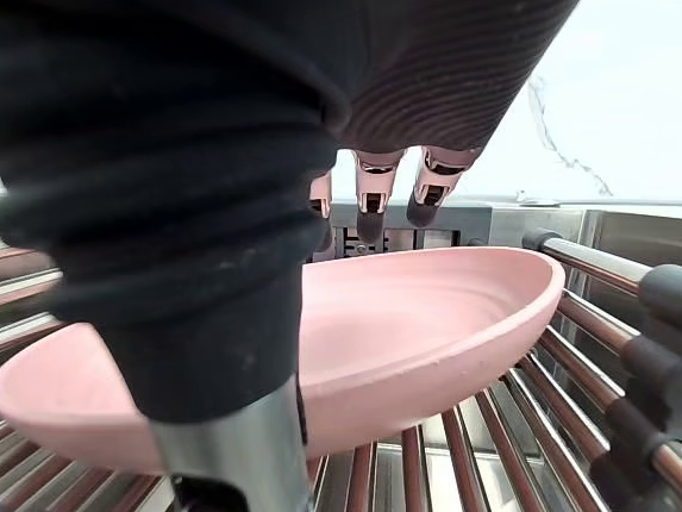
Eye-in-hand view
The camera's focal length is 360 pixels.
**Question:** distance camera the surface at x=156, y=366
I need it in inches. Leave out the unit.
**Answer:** 2.0

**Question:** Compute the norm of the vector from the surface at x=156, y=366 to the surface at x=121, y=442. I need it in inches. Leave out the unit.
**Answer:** 1.1

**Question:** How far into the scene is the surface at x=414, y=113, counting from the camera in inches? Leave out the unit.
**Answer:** 3.8

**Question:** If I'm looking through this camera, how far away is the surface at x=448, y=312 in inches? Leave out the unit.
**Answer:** 7.7

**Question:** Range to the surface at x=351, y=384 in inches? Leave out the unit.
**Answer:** 2.6

